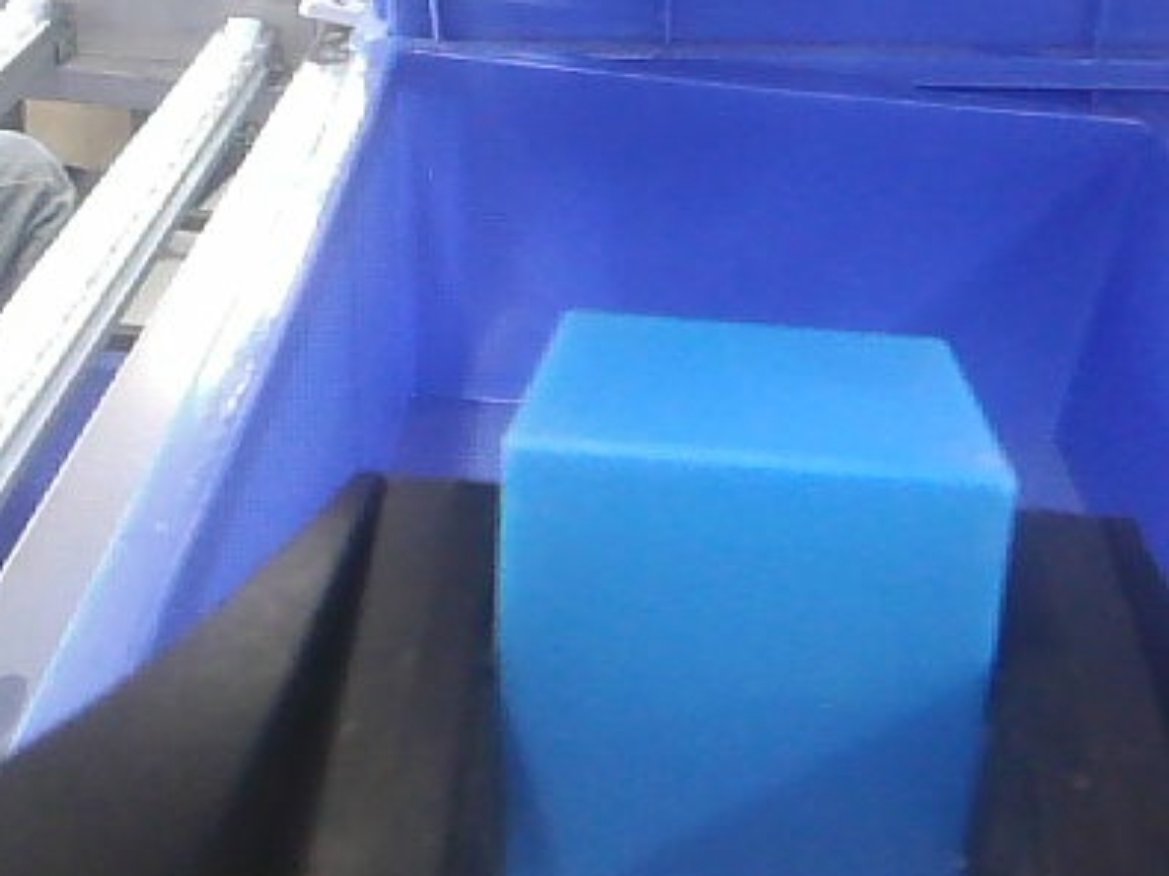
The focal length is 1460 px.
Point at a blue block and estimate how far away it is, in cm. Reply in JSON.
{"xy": [759, 516], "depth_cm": 9.7}
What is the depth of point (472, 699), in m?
0.09
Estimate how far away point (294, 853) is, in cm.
8.1
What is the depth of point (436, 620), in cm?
9.9
